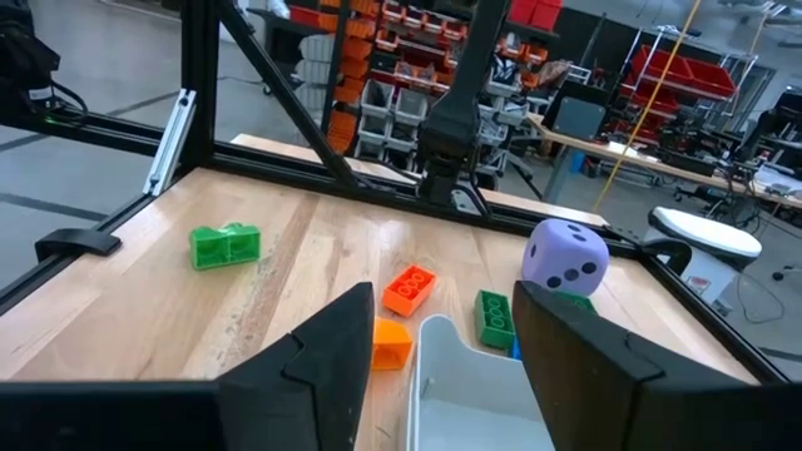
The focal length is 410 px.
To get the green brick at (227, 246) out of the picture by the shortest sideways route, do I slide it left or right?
left
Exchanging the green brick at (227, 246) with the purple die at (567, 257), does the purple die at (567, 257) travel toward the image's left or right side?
left
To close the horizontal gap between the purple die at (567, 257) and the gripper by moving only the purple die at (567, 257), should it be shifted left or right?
left
